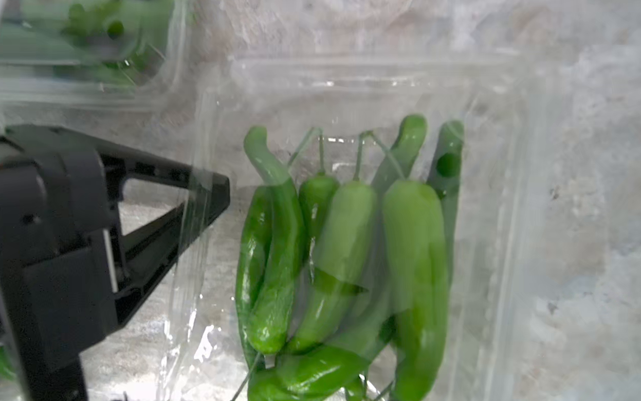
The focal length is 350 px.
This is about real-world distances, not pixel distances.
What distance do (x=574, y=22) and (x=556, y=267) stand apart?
0.389 ft

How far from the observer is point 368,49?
21.2 cm

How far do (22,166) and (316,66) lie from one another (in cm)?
16.9

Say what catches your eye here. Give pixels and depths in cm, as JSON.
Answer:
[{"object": "box", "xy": [499, 233], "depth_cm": 20.1}]

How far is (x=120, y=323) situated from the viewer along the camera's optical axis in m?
0.113

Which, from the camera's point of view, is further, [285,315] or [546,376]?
[546,376]

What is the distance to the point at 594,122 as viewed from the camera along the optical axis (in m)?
0.206

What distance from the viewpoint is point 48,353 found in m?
0.075

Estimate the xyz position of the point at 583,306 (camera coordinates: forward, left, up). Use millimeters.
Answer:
(198, -130, -51)

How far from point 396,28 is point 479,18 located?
0.043 meters

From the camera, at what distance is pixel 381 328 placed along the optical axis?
0.523 feet

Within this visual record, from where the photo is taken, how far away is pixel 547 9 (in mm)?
212

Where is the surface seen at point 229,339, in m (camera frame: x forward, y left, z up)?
(0.200, 0.056, -0.079)

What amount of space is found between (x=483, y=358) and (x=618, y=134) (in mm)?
125

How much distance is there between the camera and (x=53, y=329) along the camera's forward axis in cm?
7.5

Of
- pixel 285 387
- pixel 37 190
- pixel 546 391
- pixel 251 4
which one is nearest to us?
pixel 37 190

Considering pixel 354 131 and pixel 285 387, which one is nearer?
pixel 285 387

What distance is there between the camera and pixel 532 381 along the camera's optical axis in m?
0.195
